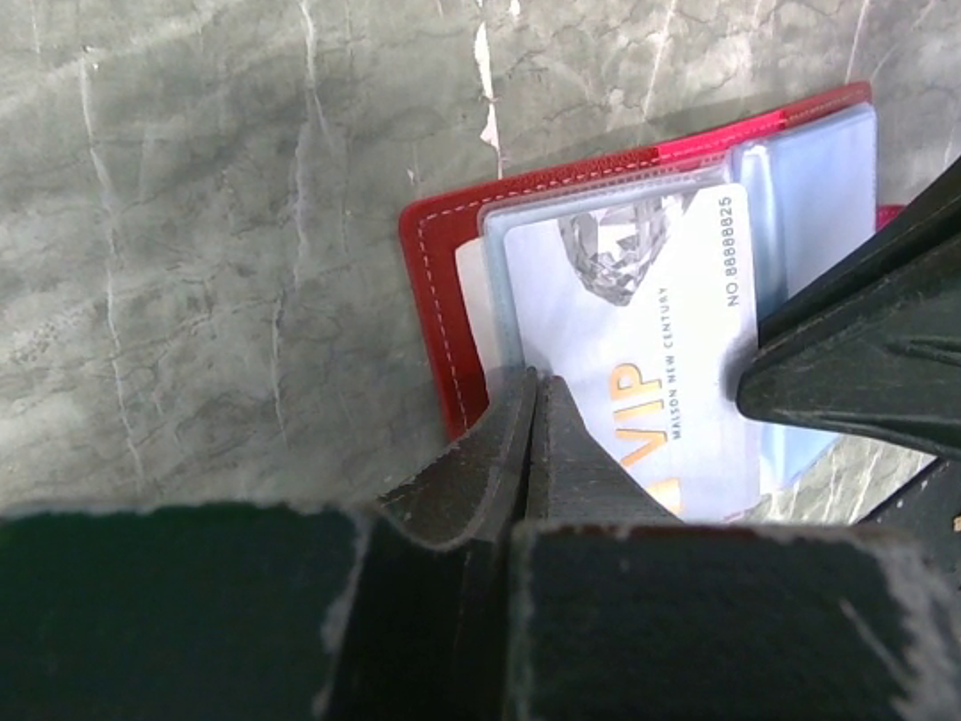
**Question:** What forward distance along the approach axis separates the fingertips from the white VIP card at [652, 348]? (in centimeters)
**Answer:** 1.1

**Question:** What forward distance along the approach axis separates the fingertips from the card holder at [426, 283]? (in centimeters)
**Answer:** 0.8

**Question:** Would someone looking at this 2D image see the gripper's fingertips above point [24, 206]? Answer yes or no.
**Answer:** No.

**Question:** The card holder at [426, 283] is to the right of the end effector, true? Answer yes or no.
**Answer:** No.

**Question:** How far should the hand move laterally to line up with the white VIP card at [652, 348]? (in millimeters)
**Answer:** right: 25

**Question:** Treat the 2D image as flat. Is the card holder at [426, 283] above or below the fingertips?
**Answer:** Above.

